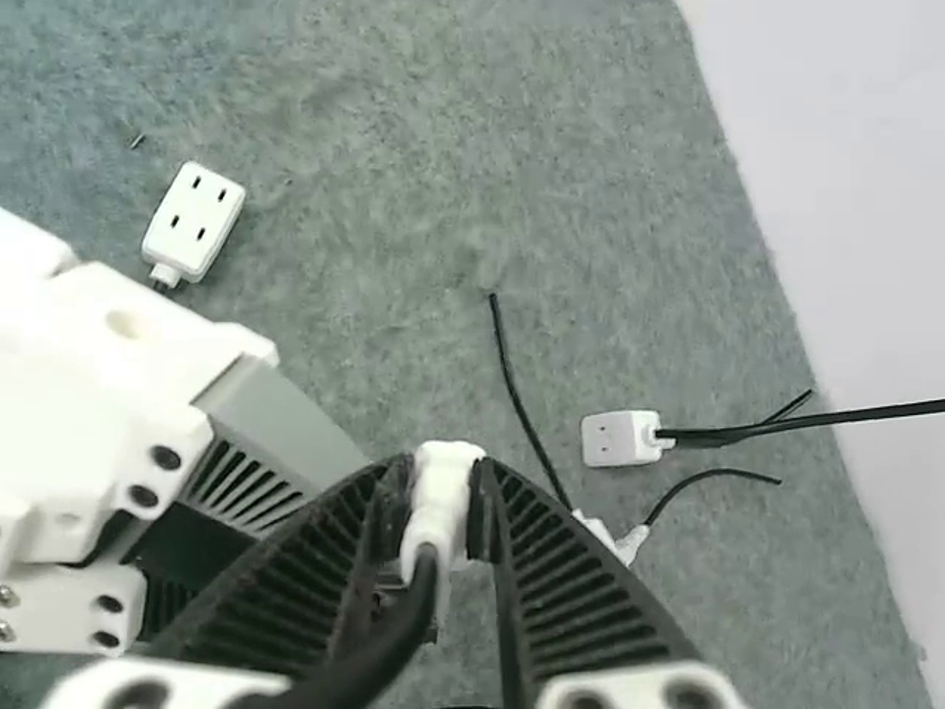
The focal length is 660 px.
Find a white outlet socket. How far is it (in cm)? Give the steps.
Location: (195, 223)
Opposite edges: (162, 280), (217, 174)
Apparent size = sqrt((217 - 162)^2 + (280 - 174)^2) = 119 px
Physical size ≈ 5.6 cm
Depth = focal length * physical size / apparent size = 660 * 5.6 / 119 = 31.1 cm
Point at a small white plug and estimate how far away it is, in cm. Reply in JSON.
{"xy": [445, 510], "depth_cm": 11.9}
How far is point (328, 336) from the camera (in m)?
0.342
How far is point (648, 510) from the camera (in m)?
0.413
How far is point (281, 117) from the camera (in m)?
0.354
